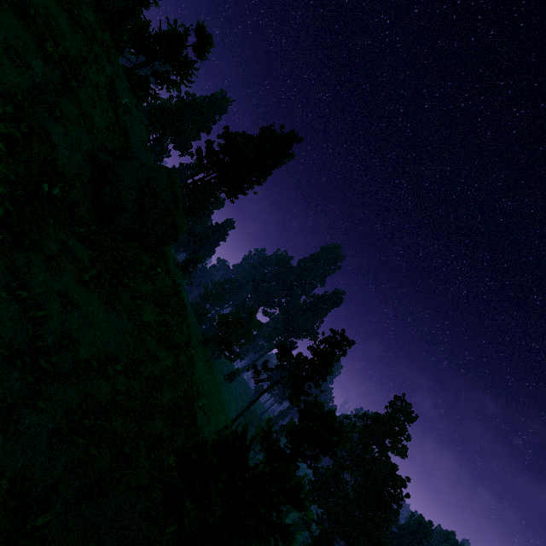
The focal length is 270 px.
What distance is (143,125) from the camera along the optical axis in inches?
720

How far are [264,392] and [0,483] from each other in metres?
35.5

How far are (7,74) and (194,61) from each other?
21617 mm

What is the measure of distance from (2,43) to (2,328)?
8206 millimetres

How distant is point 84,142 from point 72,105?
125 centimetres

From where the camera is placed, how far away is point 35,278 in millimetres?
8016

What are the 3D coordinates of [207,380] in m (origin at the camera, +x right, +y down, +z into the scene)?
(-10.83, 17.77, 45.31)

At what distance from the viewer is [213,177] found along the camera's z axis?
40906mm

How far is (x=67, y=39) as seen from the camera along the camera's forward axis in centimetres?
1009

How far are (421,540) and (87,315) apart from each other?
113 m

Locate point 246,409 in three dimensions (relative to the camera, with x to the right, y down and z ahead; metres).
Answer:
(-3.62, 18.94, 38.00)

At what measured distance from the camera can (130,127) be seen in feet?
52.6

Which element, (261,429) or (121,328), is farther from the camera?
(121,328)

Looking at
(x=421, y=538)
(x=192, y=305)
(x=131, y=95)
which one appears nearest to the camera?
(x=131, y=95)

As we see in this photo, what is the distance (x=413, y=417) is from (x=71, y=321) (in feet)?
242

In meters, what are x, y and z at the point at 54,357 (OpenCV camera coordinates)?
(-6.36, 2.44, 7.94)

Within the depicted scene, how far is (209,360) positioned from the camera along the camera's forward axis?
175ft

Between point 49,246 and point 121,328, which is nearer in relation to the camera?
point 49,246

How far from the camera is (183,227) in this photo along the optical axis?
53.2 feet

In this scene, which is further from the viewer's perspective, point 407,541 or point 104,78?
point 407,541

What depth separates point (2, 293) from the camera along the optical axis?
7.07 metres

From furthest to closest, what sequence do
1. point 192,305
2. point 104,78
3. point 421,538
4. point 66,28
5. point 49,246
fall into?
point 421,538 > point 192,305 > point 104,78 > point 66,28 > point 49,246

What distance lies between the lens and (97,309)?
1007 cm
